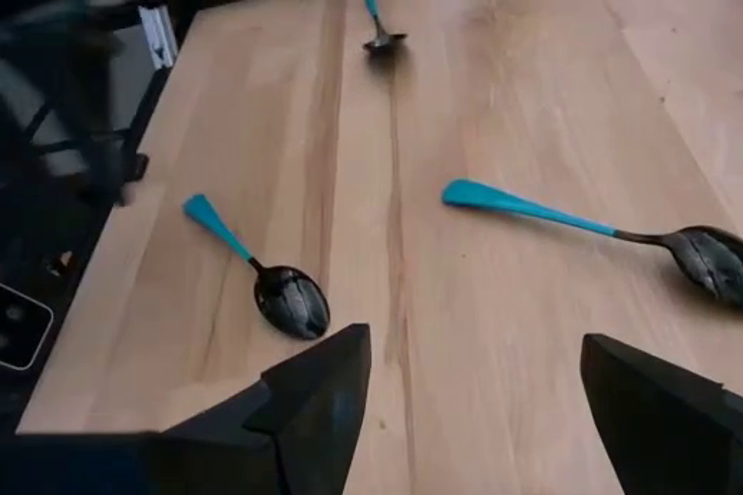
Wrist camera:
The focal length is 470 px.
Q: State whether the spoon at <723, 264> appears left or right of the gripper.
A. right B. left
A: A.
Q: What is the Euclidean distance from the gripper fingertips to the light-blue handle at <471, 194>?
A. 0.191 m B. 0.091 m C. 0.021 m D. 0.044 m
A: A.
Q: Along the direction of approach, how far does the spoon at <723, 264> lie ahead of the tips?
A. 0.187 m B. 0.300 m C. 0.116 m D. 0.483 m
A: C.
Q: Please report the distance between the fingertips and the blue handle at <197, 207>.
A. 0.113 m B. 0.481 m C. 0.297 m D. 0.183 m
A: C.
